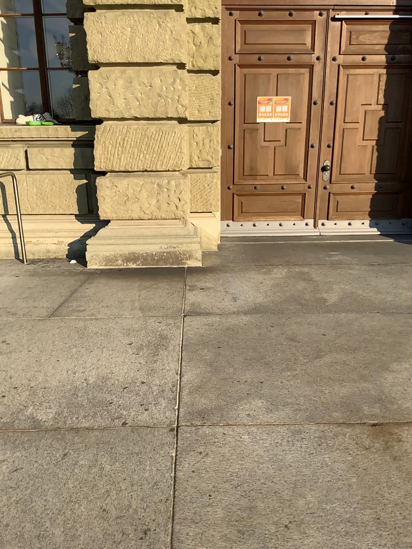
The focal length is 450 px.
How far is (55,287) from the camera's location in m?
4.14

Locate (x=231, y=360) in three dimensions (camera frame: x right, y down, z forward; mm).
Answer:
(164, 567, 2809)

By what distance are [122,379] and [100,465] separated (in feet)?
2.31

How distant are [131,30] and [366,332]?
3.48m

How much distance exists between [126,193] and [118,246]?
0.57 m

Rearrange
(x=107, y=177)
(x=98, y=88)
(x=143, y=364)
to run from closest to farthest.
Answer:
(x=143, y=364) < (x=98, y=88) < (x=107, y=177)

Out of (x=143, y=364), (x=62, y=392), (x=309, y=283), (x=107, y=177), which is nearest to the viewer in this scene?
(x=62, y=392)

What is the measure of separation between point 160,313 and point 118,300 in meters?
0.48

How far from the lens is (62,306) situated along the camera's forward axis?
3672 millimetres

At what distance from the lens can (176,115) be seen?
4535 millimetres

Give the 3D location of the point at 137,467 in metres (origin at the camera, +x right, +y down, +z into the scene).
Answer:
(-0.28, 0.83, 1.90)

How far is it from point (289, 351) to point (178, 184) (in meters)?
2.46

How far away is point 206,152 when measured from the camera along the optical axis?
4793 millimetres

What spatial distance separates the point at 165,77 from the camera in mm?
4445

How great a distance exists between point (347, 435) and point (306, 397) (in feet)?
1.15

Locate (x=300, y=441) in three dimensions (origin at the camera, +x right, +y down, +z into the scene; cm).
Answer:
(43, 78, 205)

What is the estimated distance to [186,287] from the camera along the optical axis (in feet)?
13.5

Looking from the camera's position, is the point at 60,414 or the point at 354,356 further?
the point at 354,356

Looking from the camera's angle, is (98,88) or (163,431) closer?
(163,431)

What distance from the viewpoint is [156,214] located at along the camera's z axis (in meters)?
4.83

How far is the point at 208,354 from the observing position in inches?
114

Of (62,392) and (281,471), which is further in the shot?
(62,392)

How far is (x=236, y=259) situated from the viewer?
192 inches
